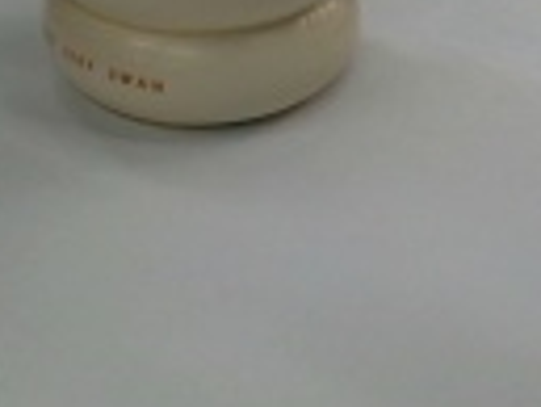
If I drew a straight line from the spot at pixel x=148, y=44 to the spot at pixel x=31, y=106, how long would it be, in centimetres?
5.5 centimeters

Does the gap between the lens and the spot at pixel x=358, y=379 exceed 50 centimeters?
No

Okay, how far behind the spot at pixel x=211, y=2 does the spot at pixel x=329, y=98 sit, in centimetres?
4.8 centimeters

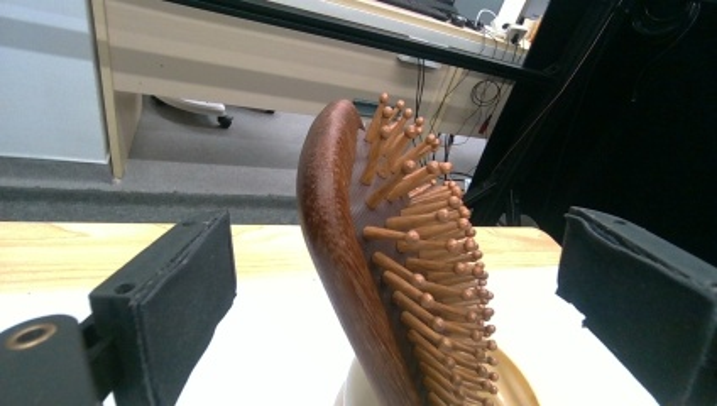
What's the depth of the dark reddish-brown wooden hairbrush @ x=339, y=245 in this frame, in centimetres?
7.5 centimeters

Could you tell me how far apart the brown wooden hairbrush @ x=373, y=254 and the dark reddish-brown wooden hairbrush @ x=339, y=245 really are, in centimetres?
1.1 centimeters

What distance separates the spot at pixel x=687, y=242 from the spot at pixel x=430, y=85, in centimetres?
96.0 centimeters

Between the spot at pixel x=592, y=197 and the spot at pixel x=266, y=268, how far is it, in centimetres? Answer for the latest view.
132.1 centimeters

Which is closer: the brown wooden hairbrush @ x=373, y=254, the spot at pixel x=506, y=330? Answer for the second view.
The brown wooden hairbrush @ x=373, y=254

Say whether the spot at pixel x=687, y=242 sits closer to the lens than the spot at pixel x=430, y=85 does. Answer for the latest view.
Yes

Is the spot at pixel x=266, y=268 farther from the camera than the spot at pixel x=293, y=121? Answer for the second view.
No

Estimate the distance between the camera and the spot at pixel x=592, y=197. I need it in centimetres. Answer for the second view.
129.2 centimeters

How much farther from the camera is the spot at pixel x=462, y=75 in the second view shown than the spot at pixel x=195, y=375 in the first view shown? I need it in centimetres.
124.3 centimeters

